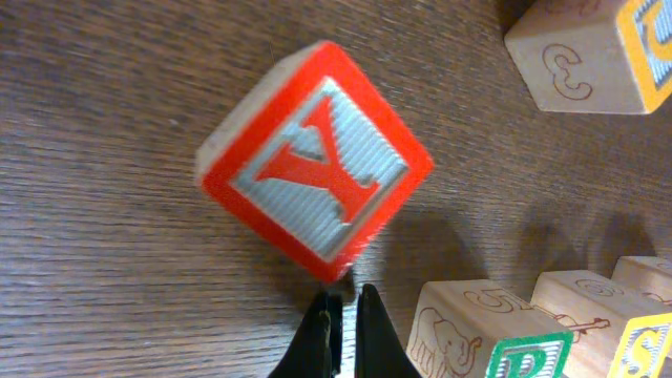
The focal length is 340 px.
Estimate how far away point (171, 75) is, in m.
0.073
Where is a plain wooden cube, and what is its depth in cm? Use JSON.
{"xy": [481, 335], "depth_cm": 8.7}
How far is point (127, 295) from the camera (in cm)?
8.0
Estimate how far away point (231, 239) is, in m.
0.086
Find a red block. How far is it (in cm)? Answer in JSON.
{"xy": [313, 162], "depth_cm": 5.6}
